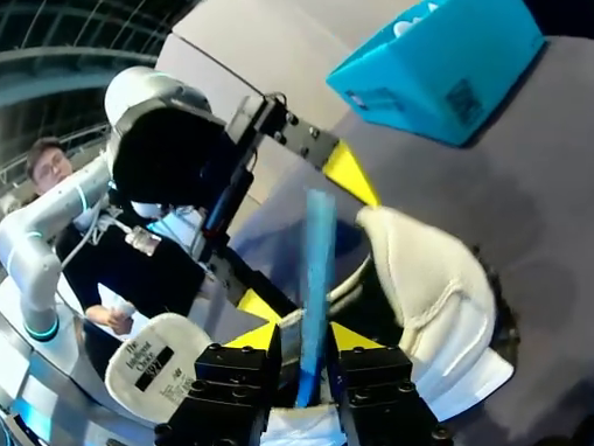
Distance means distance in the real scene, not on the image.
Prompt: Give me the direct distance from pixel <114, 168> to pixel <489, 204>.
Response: Approximately 0.276 m.

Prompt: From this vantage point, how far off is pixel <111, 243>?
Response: I'd estimate 0.730 m.

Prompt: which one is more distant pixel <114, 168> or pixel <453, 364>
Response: Probably pixel <114, 168>.

